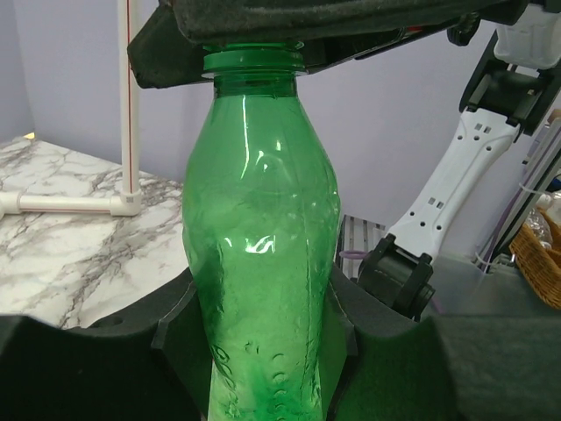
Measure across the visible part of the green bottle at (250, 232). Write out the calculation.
Actual span ≈ 4.6 cm
Edge pixels: (183, 232), (337, 232)
Apparent span = 337 − 183 = 154 px
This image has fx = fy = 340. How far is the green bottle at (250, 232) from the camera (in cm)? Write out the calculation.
Depth = focal length × actual span / apparent span = 340 × 4.6 / 154 = 10.2 cm
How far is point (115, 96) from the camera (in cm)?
71.8
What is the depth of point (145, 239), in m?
0.56
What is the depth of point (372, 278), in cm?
41.9
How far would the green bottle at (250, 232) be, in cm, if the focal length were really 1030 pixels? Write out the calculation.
Depth = focal length × actual span / apparent span = 1030 × 4.6 / 154 = 30.8 cm
